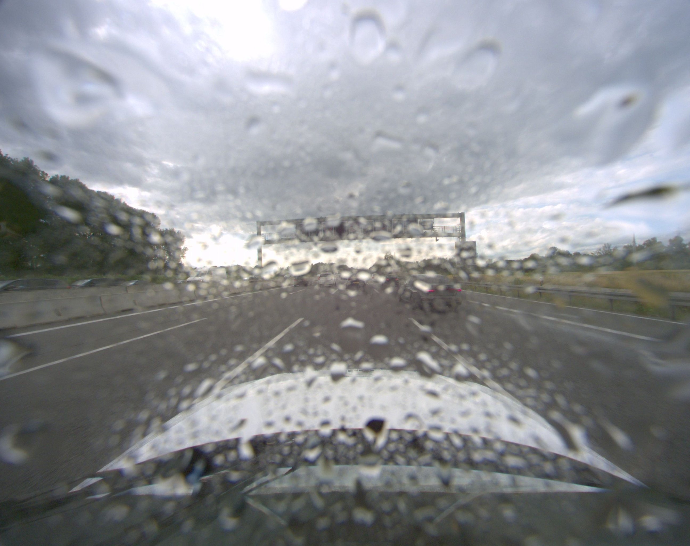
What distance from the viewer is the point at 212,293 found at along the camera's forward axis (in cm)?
1855

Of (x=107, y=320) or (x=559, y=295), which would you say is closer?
(x=107, y=320)

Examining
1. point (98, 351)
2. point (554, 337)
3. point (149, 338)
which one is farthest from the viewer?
point (149, 338)

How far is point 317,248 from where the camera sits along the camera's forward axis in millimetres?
33831

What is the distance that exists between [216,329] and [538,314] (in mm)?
10967

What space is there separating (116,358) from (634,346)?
10342mm

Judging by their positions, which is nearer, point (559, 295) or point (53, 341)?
point (53, 341)

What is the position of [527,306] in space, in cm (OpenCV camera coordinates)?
(811, 158, 1176)

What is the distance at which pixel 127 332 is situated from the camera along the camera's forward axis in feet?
24.0

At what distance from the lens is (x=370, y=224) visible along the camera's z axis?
110 feet

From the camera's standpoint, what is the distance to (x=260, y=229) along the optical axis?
112 feet

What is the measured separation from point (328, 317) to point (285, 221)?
26839 millimetres

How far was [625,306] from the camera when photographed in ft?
35.7

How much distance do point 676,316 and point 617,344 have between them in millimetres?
6392

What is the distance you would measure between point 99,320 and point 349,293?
49.5ft

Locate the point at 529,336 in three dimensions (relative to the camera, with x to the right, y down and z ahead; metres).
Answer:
(4.32, 1.54, 6.20)

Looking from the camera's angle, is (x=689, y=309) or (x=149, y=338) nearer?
(x=149, y=338)

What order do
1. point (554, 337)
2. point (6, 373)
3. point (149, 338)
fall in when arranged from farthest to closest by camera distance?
point (149, 338) → point (554, 337) → point (6, 373)

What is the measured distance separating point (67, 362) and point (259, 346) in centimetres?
336

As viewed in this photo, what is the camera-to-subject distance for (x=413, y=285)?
950 cm

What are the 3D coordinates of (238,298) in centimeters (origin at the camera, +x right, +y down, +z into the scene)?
(-761, 184, 1768)

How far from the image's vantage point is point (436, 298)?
30.5 ft

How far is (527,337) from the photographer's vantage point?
618 cm
